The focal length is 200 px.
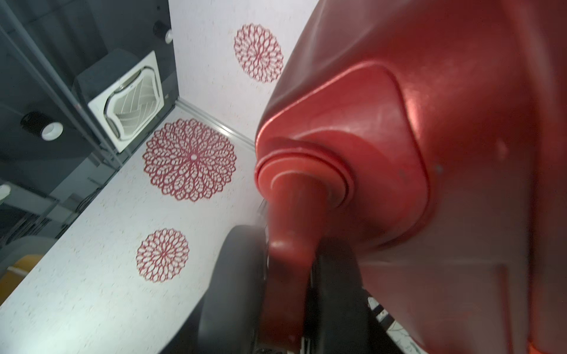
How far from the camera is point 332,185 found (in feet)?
0.26

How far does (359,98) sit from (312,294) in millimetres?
61

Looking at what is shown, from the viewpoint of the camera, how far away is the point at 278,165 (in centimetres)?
8.0

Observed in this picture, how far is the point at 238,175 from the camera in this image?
3.040 feet

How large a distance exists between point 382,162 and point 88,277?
3.225ft

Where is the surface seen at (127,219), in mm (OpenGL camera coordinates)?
(-583, -165, -753)

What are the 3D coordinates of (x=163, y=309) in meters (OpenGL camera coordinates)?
(-0.423, -0.459, -0.716)

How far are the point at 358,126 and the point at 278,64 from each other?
0.65 m

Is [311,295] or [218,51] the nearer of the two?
[311,295]

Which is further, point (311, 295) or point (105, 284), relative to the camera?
point (105, 284)

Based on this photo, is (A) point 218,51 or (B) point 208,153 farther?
(B) point 208,153

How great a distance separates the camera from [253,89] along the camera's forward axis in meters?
0.74

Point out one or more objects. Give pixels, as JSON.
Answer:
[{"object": "red wheel stem", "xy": [295, 221]}]

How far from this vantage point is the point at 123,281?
0.70 meters

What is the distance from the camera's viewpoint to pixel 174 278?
0.75 meters

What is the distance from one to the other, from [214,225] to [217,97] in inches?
20.00

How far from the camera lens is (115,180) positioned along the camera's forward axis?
0.78 metres

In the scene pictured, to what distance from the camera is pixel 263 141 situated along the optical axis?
82 millimetres
